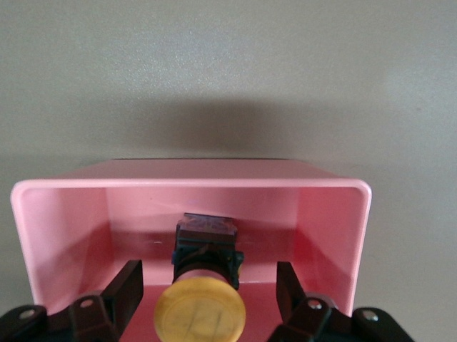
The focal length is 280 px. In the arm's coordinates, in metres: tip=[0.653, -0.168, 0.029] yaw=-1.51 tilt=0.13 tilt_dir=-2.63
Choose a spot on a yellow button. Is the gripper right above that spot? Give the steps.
Yellow button: pixel (200, 311)
Spot straight below the gripper: (211, 246)
Error right in the picture ≈ -0.005 m
Error up in the picture ≈ 0.015 m (measured in the arm's xy plane; from this camera angle, the point appears below the landing spot)
Picture right, in the arm's axes = (cos(yaw), sin(yaw)) = (cos(-1.51), sin(-1.51)) = (0.061, -0.998)
Picture up, in the arm's axes = (-sin(yaw), cos(yaw)) = (0.998, 0.061)
Move = error right · picture right + error up · picture up = -0.005 · (0.061, -0.998) + 0.015 · (0.998, 0.061) = (0.015, 0.006) m
Target = tip + move = (0.653, -0.168) + (0.015, 0.006) = (0.668, -0.162) m
Length of the move = √(0.015² + 0.006²) = 0.016 m
Lined up (within 0.02 m)? 0.016 < 0.02, so yes
